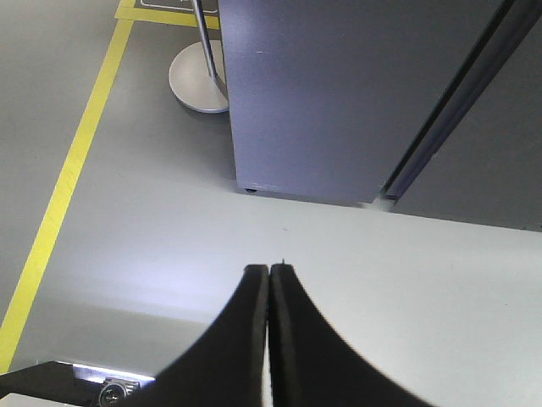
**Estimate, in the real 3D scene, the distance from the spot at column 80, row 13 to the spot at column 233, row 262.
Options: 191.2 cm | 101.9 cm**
101.9 cm

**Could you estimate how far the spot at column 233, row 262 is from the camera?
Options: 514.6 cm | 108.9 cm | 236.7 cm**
108.9 cm

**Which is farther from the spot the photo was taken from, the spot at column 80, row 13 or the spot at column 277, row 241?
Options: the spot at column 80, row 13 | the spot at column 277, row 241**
the spot at column 80, row 13

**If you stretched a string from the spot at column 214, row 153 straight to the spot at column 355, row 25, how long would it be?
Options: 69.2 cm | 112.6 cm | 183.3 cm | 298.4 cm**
69.2 cm

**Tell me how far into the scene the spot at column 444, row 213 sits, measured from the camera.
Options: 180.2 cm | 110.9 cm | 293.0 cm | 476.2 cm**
110.9 cm

